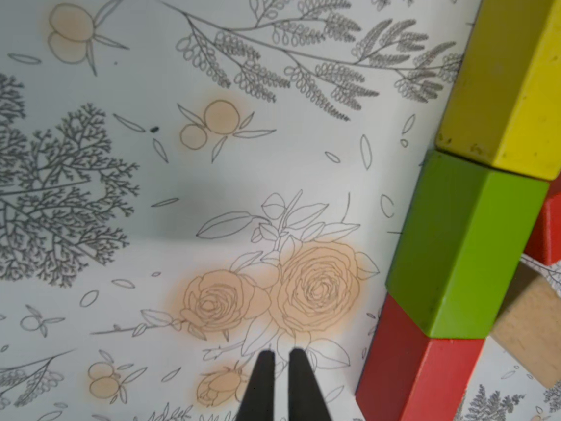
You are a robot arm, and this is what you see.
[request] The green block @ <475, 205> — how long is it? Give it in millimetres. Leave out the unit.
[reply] 60
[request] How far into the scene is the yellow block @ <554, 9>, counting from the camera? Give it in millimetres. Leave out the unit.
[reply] 96
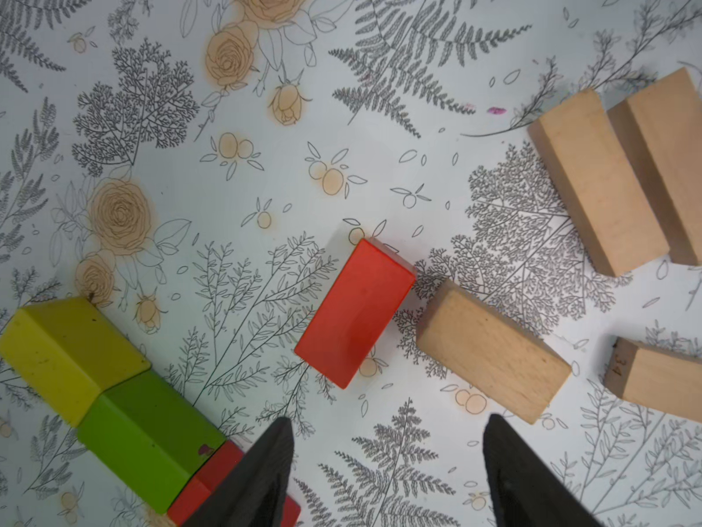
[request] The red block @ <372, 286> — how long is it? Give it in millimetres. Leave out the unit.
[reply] 61
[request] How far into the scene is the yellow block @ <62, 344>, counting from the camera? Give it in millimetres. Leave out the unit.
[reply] 150
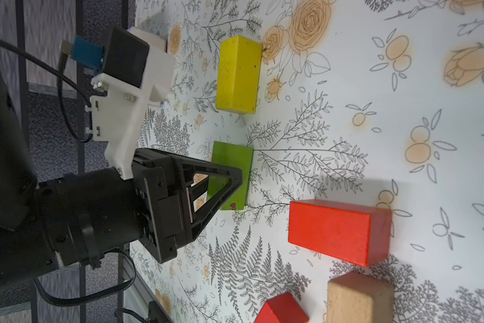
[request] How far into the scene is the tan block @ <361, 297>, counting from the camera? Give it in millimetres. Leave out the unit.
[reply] 151
